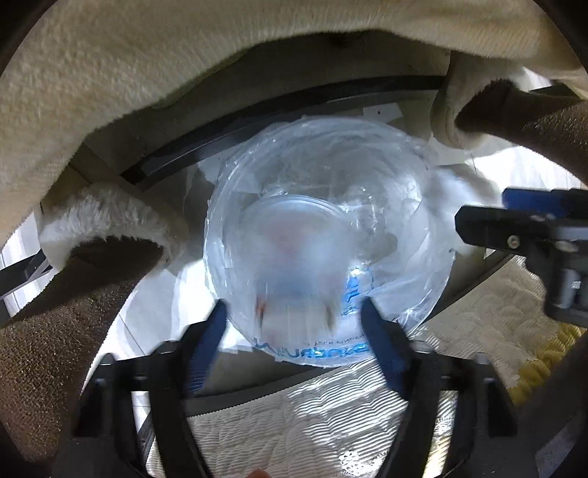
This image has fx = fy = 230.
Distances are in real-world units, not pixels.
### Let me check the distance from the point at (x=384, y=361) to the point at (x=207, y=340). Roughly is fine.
About 8cm

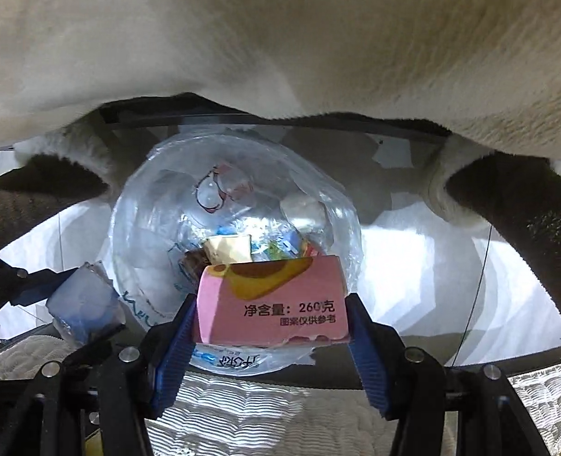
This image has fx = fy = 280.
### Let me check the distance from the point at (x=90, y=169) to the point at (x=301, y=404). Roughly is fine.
About 37cm

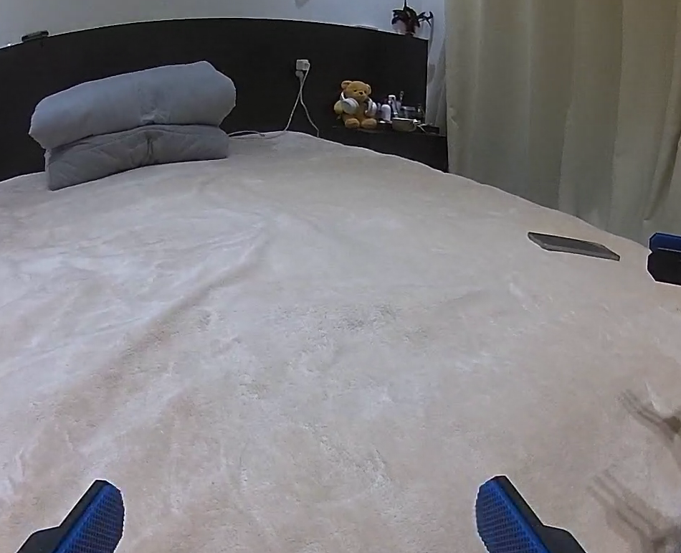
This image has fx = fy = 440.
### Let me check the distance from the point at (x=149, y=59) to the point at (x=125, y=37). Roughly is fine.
About 15cm

